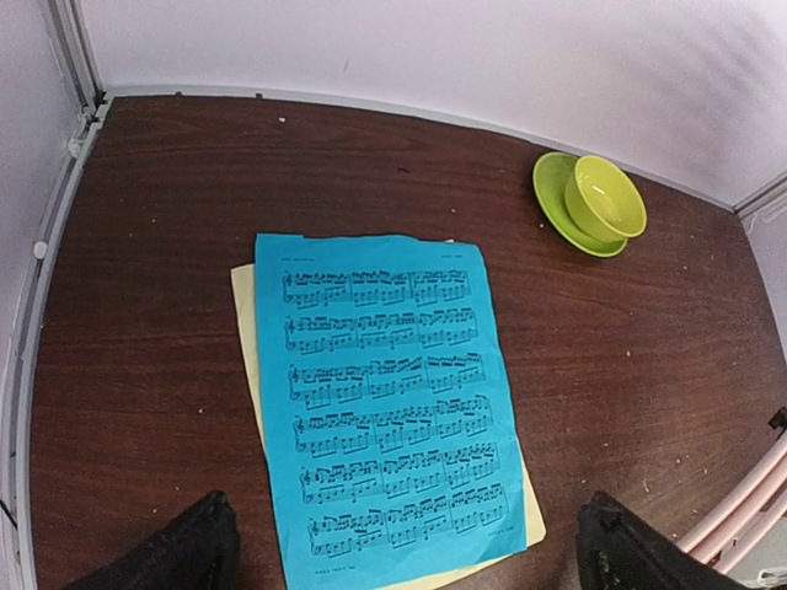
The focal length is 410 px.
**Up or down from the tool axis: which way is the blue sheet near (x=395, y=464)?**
Down.

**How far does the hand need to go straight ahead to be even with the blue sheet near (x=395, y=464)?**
About 16.8 cm.

